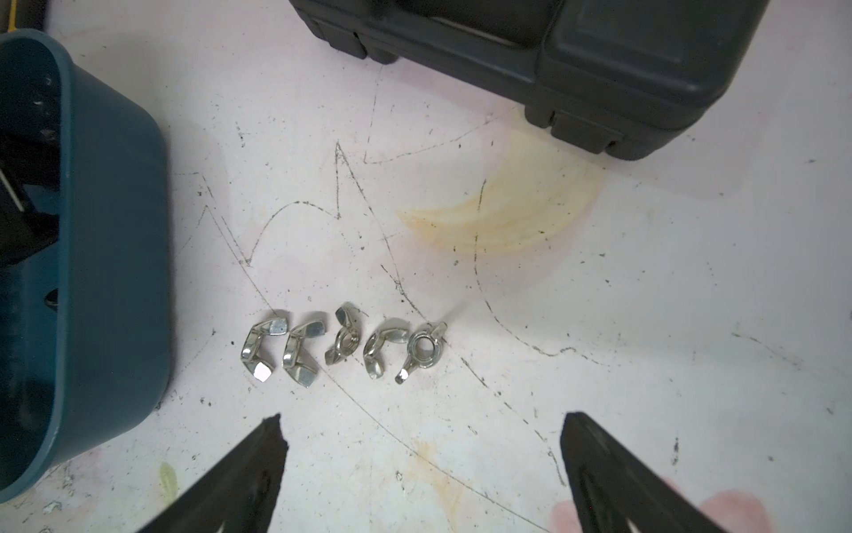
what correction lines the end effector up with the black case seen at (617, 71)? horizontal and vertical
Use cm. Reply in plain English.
The horizontal and vertical correction to target the black case seen at (617, 71) is 7.6cm right and 9.8cm up.

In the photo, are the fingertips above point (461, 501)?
Yes.

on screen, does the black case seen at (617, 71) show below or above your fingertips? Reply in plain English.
The black case seen at (617, 71) appears above the fingertips in the photo.

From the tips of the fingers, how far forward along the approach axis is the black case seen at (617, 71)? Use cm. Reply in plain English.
The black case seen at (617, 71) lies ahead of the gripper tips, along the gripper axis, by 7.5cm.

